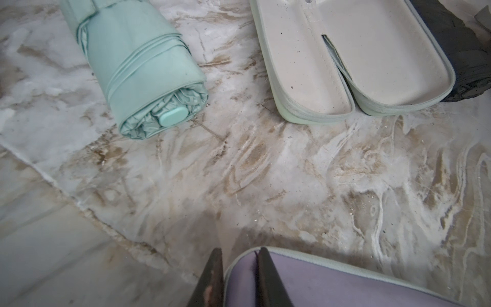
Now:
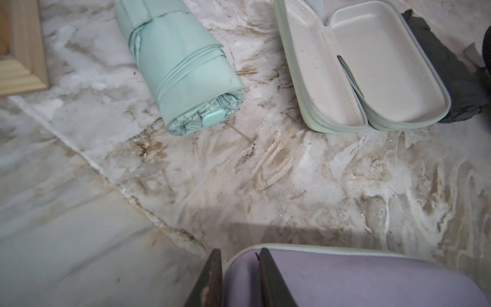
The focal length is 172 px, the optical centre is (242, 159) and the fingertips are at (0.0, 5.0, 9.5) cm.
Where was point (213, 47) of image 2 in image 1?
[167, 37]
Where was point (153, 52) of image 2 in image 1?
[101, 47]
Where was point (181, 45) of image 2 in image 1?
[129, 38]
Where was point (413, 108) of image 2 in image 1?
[412, 88]
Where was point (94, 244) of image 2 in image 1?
[45, 264]
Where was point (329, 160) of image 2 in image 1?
[313, 154]
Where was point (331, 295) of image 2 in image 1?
out of view
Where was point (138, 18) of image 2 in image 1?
[82, 11]
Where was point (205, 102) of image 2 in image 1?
[158, 100]
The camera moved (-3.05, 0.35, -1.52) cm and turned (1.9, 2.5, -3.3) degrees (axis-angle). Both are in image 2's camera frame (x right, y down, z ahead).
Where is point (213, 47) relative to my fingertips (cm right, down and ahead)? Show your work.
Match in image 1: (167, 37)
Lens distortion: small
With the camera's turn undone = (167, 37) rotated by (-1.9, -2.5, 3.3) degrees = (167, 39)
Disparity in x = 167 - 213 = -46 px
Pixels from centre = 167 - 242 = -75 px
Depth = (focal length * move right - pixels from centre * move ahead) / disparity = (172 * (-3.05) - (-75) * (-1.52)) / (-46) = (-524.6 - 114) / (-46) = -638.6 / (-46) = 13.9 cm
Right of the camera: about -2.4 cm
Down from the camera: about -8.5 cm
Offset = (right, down, depth) - fingertips = (-2.4, -8.5, 13.9) - (0.0, 5.0, 9.5) = (-2.4, -13.5, 4.4) cm
Is that point where the fingertips would close? no
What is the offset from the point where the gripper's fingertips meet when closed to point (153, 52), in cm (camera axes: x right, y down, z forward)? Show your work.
Match in image 1: (101, 47)
Lens distortion: small
With the camera's turn undone = (101, 47) rotated by (-1.9, -2.5, 3.3) degrees = (98, 43)
Disparity in x = 98 - 153 = -55 px
Pixels from centre = 98 - 242 = -144 px
Depth = (focal length * move right - pixels from centre * move ahead) / disparity = (172 * (-3.05) - (-144) * (-1.52)) / (-55) = (-524.6 - 218.88) / (-55) = -743.48 / (-55) = 13.5 cm
Right of the camera: about -7.0 cm
Down from the camera: about -7.9 cm
Offset = (right, down, depth) - fingertips = (-7.0, -7.9, 13.5) - (0.0, 5.0, 9.5) = (-7.0, -12.9, 4.0) cm
Is that point where the fingertips would close? no
